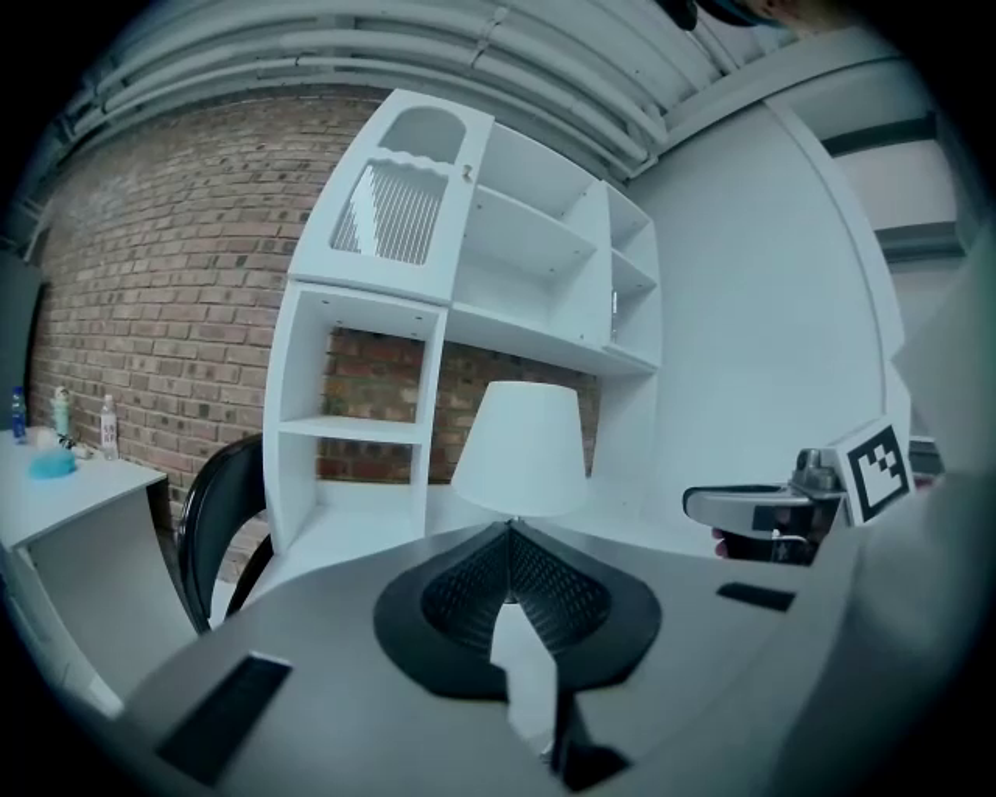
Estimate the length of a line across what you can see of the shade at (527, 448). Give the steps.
Physical span: about 16.1 cm
Edges: (466, 444), (582, 453)
Span in the image = sqrt((582 - 466)^2 + (453 - 444)^2) = 116 px
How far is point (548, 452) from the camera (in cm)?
28.7
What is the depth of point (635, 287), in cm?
72.5
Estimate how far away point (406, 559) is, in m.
0.069
